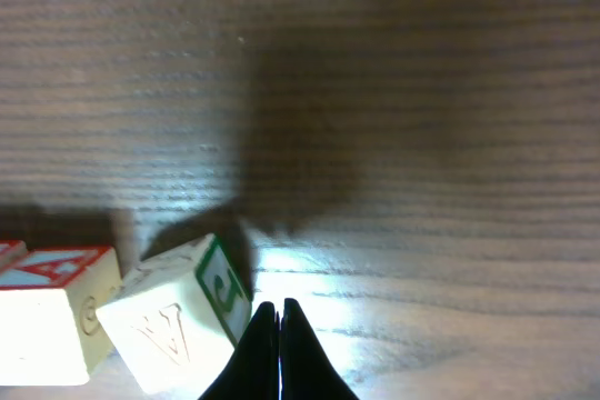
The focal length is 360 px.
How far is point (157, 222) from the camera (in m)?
0.118
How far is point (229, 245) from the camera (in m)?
0.119
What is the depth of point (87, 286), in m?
0.103
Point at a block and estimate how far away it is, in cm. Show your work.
Pixel: (176, 318)
Opposite edges: (123, 357), (241, 284)
Size in the image = √((241 − 123)² + (357 − 284)²) = 139 px
True size ≈ 3.9 cm
Distance from the camera = focal length × true size ÷ size in the image = 360 × 3.9 ÷ 139 = 10.1 cm
